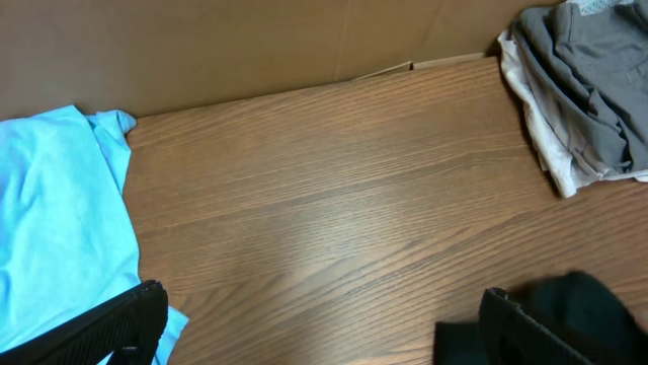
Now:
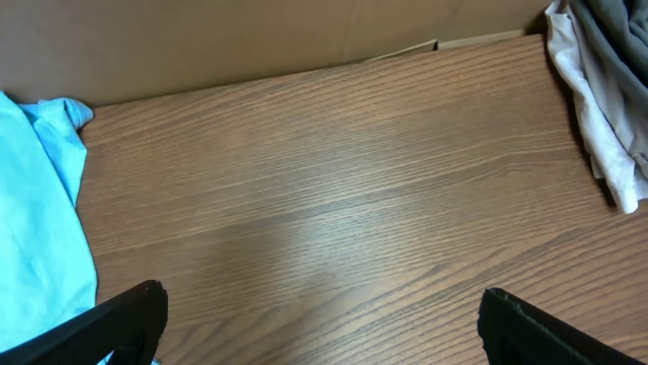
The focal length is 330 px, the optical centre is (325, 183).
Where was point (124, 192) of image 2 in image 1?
[160, 183]
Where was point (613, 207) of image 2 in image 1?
[557, 193]
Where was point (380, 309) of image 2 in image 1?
[366, 276]
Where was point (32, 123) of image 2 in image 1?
[93, 129]
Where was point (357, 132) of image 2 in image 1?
[347, 135]
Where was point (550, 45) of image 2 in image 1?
[503, 65]
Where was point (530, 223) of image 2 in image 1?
[489, 207]
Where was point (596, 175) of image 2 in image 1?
[543, 168]
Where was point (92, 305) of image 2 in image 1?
[135, 271]
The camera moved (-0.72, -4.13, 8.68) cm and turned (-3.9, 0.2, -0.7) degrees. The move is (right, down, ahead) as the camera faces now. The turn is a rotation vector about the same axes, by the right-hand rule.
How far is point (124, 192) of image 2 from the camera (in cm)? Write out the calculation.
Match in image 1: (160, 183)
Lens distortion: small
Corrected for the turn = (160, 183) rotated by (3.9, -0.2, 0.7) degrees = (158, 158)
Shift in x = 158 − 124 = 34 px
Pixels from centre = 158 − 325 = -167 px
Depth = (focal length × move right − pixels from centre × move ahead) / shift = (330 × (-0.72) − (-167) × 8.68) / 34 = (-237.6 − (-1449.56)) / 34 = 1211.96 / 34 = 35.6 cm
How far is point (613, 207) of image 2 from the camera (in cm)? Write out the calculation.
Match in image 1: (557, 193)
Lens distortion: small
Corrected for the turn = (557, 193) rotated by (3.9, -0.2, 0.7) degrees = (555, 173)
Shift in x = 555 − 613 = -58 px
Pixels from centre = 555 − 325 = 230 px
Depth = (focal length × move right − pixels from centre × move ahead) / shift = (330 × (-0.72) − 230 × 8.68) / (-58) = (-237.6 − 1996.4) / (-58) = -2234 / (-58) = 38.5 cm
